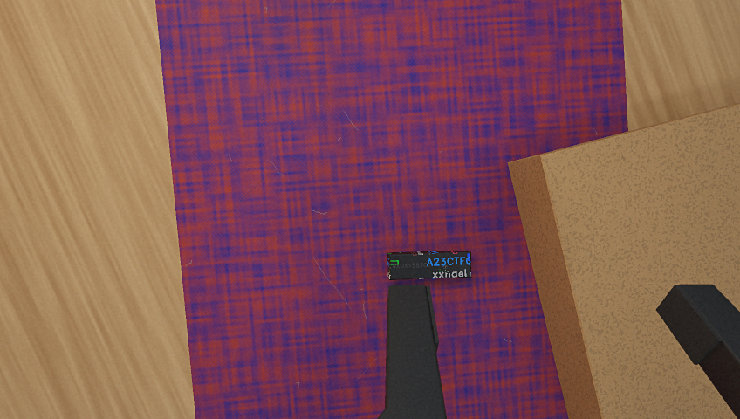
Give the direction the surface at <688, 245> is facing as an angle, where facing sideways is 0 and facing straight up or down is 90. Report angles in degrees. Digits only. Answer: 90
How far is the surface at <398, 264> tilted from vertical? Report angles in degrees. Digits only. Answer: 90
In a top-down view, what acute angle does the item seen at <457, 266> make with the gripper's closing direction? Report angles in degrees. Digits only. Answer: 1
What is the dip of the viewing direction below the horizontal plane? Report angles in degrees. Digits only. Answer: 86
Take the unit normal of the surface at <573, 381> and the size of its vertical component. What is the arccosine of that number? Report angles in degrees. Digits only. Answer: 90
